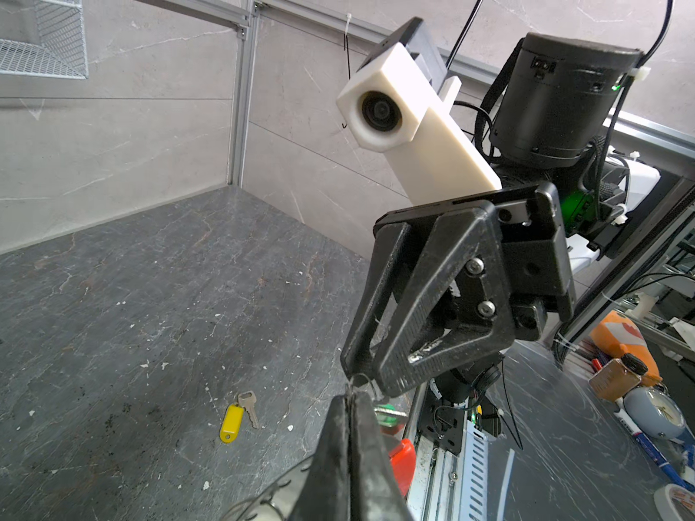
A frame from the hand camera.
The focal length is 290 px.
Operator: What's the depth of the yellow-headed key at (233, 422) in this frame, in mm? Number only.
Robot: 406
Operator: Next, the distance between the spot at (190, 501) and the yellow-headed key at (233, 422). [mm] Number only.
Robot: 85
Operator: Which has the larger depth value, the spot at (585, 299) or the spot at (76, 76)?
Robot: spot at (585, 299)
Operator: Which one is more in the foreground, the spot at (190, 501) or the spot at (190, 224)?
Robot: spot at (190, 501)
Operator: How far is the spot at (150, 241) from me, looking through this camera, in mm? Number only.
Robot: 623
